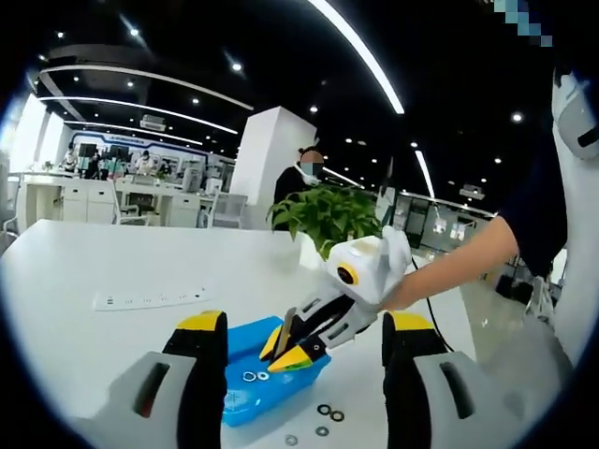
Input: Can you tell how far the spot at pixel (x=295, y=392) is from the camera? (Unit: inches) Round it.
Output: Around 7 inches.
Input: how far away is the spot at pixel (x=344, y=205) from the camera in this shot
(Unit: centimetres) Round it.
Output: The spot at pixel (x=344, y=205) sits about 64 centimetres away.
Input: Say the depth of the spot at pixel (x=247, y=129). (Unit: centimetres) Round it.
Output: That's 350 centimetres.
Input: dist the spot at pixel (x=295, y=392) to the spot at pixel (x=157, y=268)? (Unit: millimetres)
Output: That's roughly 437 millimetres.
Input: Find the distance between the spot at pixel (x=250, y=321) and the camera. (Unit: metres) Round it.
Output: I'd estimate 0.34 metres.
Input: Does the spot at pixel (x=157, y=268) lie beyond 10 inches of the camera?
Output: Yes.
